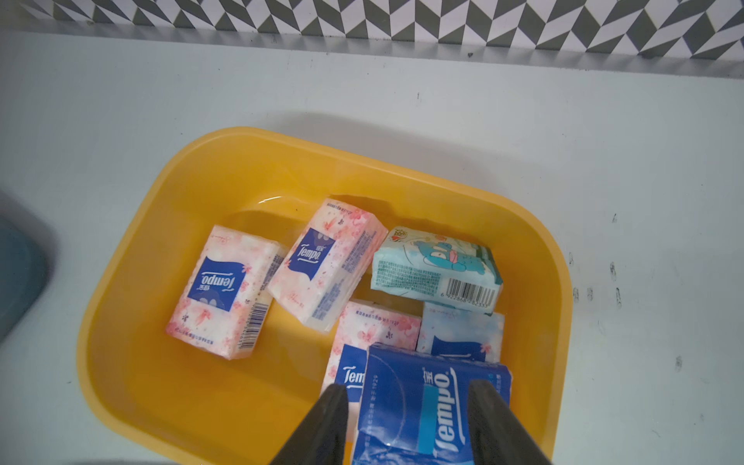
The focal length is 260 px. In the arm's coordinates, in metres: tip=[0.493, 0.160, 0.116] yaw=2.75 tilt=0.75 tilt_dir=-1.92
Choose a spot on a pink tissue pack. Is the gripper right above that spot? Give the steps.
Pink tissue pack: at (370, 323)
Spot straight below the gripper: (396, 372)
Error right in the picture ≈ -0.015 m
Error up in the picture ≈ 0.022 m
Picture right, in the arm's axes = (cos(yaw), sin(yaw)) = (cos(2.75), sin(2.75)) = (-0.924, 0.382)
Picture up, in the arm's axes = (-sin(yaw), cos(yaw)) = (-0.382, -0.924)
Move = error right · picture right + error up · picture up = -0.015 · (-0.924, 0.382) + 0.022 · (-0.382, -0.924) = (0.005, -0.026) m
Goal = tip + move = (0.493, 0.160) + (0.005, -0.026) = (0.498, 0.134) m
Distance to move = √(0.005² + (-0.026)²) = 0.026 m
Lined up (within 0.02 m)? 0.026 ≥ 0.02, so no
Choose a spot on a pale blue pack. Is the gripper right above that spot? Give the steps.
Pale blue pack: at (427, 267)
Spot straight below the gripper: (396, 372)
Error right in the picture ≈ 0.019 m
Error up in the picture ≈ 0.052 m
Picture right, in the arm's axes = (cos(yaw), sin(yaw)) = (cos(2.75), sin(2.75)) = (-0.924, 0.382)
Picture up, in the arm's axes = (-sin(yaw), cos(yaw)) = (-0.382, -0.924)
Move = error right · picture right + error up · picture up = 0.019 · (-0.924, 0.382) + 0.052 · (-0.382, -0.924) = (-0.037, -0.041) m
Goal = tip + move = (0.493, 0.160) + (-0.037, -0.041) = (0.456, 0.119) m
Distance to move = √((-0.037)² + (-0.041)²) = 0.055 m
Lined up (within 0.02 m)? 0.055 ≥ 0.02, so no
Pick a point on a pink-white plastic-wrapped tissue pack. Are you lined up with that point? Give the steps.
Pink-white plastic-wrapped tissue pack: at (218, 317)
Spot straight below the gripper: (396, 372)
Error right in the picture ≈ -0.116 m
Error up in the picture ≈ 0.025 m
Picture right, in the arm's axes = (cos(yaw), sin(yaw)) = (cos(2.75), sin(2.75)) = (-0.924, 0.382)
Picture up, in the arm's axes = (-sin(yaw), cos(yaw)) = (-0.382, -0.924)
Move = error right · picture right + error up · picture up = -0.116 · (-0.924, 0.382) + 0.025 · (-0.382, -0.924) = (0.098, -0.067) m
Goal = tip + move = (0.493, 0.160) + (0.098, -0.067) = (0.591, 0.093) m
Distance to move = √(0.098² + (-0.067)²) = 0.119 m
Lined up (within 0.02 m)? 0.119 ≥ 0.02, so no
